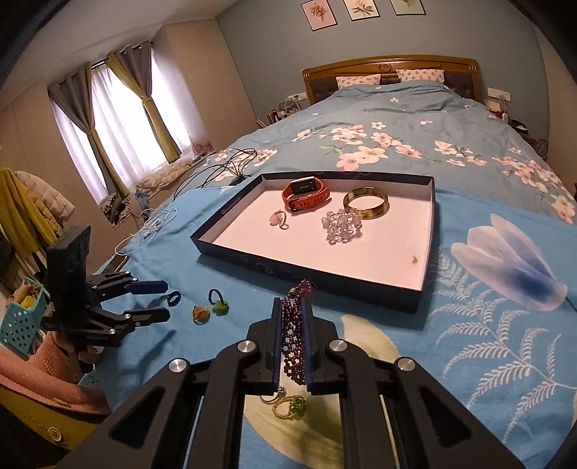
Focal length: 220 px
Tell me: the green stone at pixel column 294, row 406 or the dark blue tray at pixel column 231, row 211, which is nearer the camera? green stone
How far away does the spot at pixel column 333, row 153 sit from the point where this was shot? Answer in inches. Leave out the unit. 22.3
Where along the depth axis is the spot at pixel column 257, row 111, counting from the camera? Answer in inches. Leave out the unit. 101.5
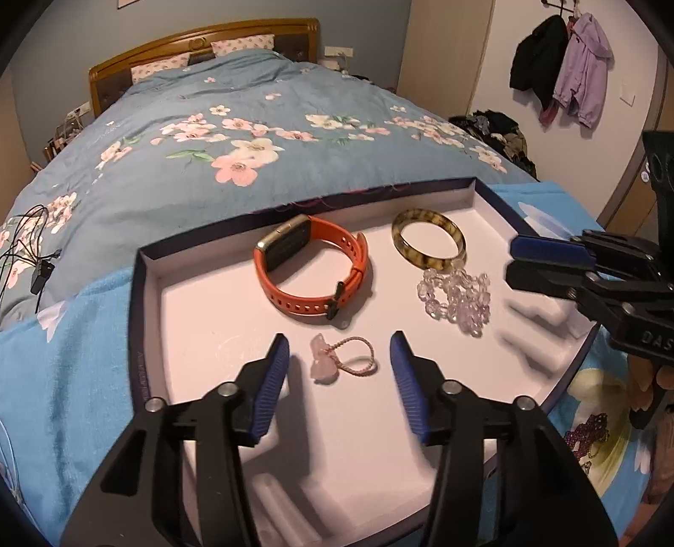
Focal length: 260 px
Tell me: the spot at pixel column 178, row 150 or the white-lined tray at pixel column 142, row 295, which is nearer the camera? white-lined tray at pixel column 142, row 295
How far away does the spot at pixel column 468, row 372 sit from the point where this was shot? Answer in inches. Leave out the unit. 5.2
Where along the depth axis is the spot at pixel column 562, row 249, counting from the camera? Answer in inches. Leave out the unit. 4.4
